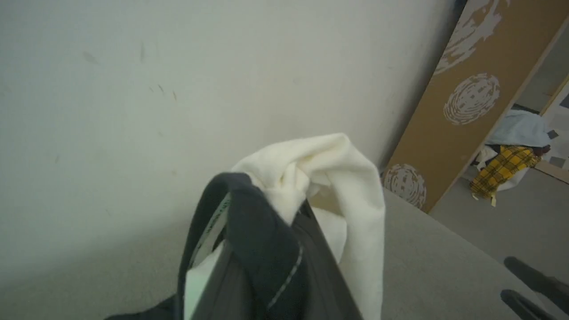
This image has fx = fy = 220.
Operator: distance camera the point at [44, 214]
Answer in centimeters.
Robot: 32.9 centimeters
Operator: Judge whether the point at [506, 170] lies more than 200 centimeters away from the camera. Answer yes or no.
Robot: No
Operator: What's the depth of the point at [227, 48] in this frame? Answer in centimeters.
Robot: 36.4 centimeters
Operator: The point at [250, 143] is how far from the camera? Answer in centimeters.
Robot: 50.3 centimeters
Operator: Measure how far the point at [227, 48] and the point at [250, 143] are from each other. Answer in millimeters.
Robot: 207 millimeters
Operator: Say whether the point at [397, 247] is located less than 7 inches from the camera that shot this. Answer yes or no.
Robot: No
